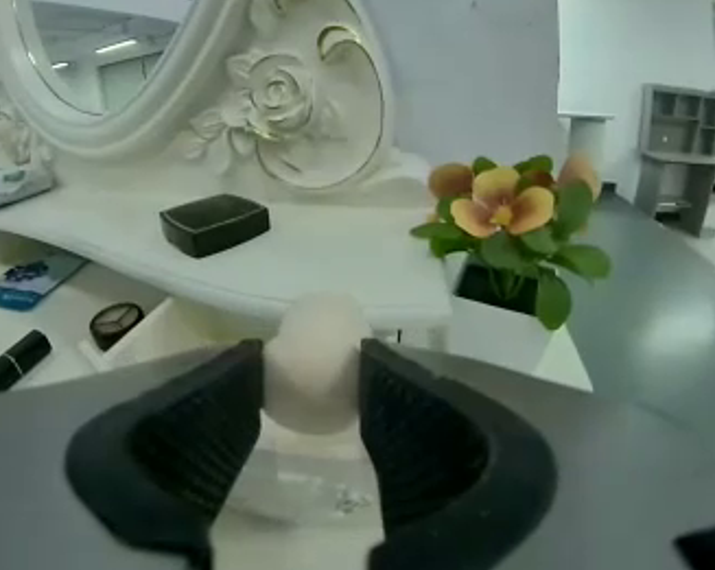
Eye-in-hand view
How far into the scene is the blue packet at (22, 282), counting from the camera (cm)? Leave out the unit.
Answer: 29.5
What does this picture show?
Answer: A gripper's view of an ornate white dressing table with makeup items and a flowering plant, with a pale rounded object between the jaws.
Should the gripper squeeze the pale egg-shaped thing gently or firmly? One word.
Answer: Gently
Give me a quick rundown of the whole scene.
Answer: A black gripper is holding a pale, rounded object in front of a white vanity with carved rose decoration and a mirror. A black square case sits on the vanity top, with a round compact, a black tube and a blue packet lower down on the left. On the right there's a potted plant with orange flowers, and grey shelving in the background.
